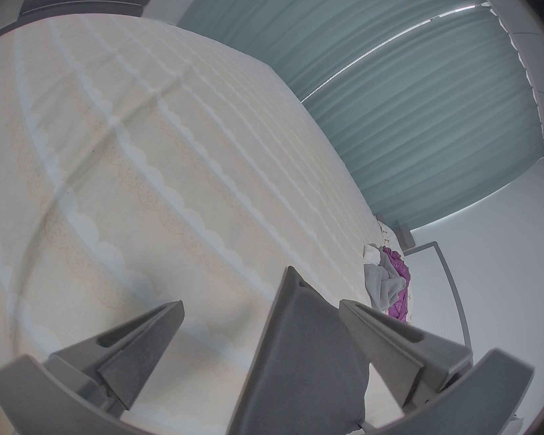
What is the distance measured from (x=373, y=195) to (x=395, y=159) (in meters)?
0.398

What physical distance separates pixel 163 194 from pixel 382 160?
5.529 feet

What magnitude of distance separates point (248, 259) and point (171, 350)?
0.118 metres

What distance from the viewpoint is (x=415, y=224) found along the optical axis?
5.042 ft

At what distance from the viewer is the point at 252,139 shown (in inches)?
11.87

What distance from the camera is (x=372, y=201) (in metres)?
1.574

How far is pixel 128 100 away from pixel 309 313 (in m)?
0.350

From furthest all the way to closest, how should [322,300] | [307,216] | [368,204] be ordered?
[368,204]
[307,216]
[322,300]

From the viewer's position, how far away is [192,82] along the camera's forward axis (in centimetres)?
23.8

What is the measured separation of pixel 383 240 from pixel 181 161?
1422mm

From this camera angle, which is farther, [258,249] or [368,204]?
[368,204]

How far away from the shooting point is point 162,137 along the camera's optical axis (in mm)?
160

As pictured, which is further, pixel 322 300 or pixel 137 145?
pixel 322 300

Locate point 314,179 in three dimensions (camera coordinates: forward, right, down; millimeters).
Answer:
(468, 121, -107)

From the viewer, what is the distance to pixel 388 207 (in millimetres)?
1551

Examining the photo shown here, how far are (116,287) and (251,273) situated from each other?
5.13 inches

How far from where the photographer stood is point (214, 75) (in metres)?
0.309

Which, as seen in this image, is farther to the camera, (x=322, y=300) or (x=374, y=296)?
(x=374, y=296)

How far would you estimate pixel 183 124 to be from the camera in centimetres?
19.0

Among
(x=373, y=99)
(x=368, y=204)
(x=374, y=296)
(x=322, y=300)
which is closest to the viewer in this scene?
(x=322, y=300)

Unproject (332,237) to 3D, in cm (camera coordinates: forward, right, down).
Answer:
(39.3, 14.4, 4.7)

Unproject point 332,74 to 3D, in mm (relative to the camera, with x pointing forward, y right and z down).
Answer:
(1075, 494, -1144)

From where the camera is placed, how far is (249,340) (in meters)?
0.143
